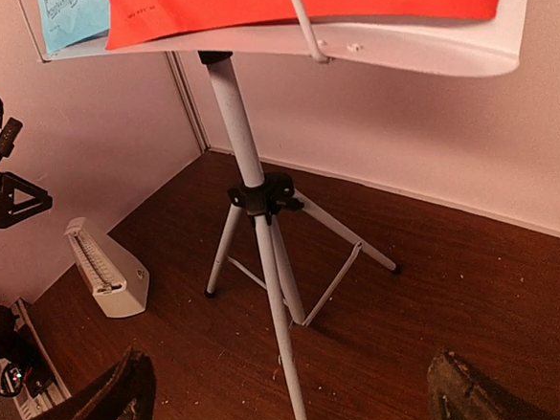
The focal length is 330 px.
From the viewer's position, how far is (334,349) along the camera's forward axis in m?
0.443

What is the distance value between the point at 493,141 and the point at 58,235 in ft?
3.276

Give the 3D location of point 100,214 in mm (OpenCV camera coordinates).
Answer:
(-490, 16, 799)

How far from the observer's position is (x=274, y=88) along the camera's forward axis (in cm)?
72.6

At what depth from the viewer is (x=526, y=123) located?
1.413ft

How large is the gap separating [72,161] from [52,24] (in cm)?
56.7

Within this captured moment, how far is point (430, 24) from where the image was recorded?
0.093m

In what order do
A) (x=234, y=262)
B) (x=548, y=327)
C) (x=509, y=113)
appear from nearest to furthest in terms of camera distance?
(x=548, y=327), (x=509, y=113), (x=234, y=262)

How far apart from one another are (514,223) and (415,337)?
0.326 metres

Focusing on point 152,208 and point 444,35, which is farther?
point 152,208

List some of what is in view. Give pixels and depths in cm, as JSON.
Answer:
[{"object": "white desk", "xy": [434, 51], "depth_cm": 9.0}]

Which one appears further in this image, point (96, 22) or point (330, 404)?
point (330, 404)

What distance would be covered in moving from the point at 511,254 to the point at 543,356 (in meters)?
0.204

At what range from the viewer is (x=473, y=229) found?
1.788ft

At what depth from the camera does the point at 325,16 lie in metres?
0.113

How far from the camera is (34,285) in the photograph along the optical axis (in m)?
0.665

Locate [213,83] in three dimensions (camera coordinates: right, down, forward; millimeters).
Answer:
(-49, -93, 225)

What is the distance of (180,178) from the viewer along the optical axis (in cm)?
89.0
